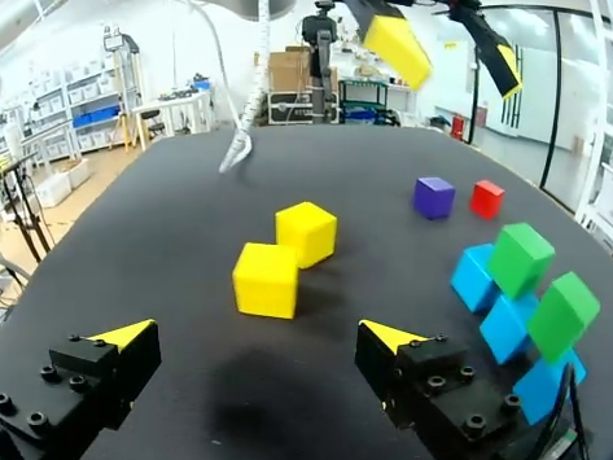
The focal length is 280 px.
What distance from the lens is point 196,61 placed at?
3253 mm

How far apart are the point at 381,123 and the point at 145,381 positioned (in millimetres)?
4384

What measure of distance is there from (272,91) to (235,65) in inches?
30.88

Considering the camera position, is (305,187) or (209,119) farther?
(209,119)

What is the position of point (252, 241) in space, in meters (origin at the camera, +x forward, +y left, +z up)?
(0.210, 0.042, -0.009)

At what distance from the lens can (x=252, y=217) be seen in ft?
0.790

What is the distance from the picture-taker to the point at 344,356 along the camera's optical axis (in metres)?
0.128

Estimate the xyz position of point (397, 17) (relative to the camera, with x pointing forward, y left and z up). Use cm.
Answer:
(11.0, -5.5, 11.4)

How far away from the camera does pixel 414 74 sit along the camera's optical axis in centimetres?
12.1

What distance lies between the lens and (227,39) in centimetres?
321.0

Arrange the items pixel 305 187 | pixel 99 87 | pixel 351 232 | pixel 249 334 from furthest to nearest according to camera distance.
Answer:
pixel 99 87, pixel 305 187, pixel 351 232, pixel 249 334

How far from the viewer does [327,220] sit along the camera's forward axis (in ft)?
0.593

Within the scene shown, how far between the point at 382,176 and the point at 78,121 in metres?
4.922

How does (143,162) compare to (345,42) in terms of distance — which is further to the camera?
(345,42)

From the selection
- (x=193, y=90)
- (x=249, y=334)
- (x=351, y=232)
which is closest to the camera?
(x=249, y=334)

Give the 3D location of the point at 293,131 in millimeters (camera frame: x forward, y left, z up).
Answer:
(505, 22, 190)

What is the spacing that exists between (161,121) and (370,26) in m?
3.904

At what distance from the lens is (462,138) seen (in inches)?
153.83

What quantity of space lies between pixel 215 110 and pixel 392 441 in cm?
426.3

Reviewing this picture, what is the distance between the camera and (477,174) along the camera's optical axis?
14.46 inches

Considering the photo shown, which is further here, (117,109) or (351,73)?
(351,73)

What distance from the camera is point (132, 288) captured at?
15.7 cm

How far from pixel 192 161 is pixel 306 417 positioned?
36.6cm
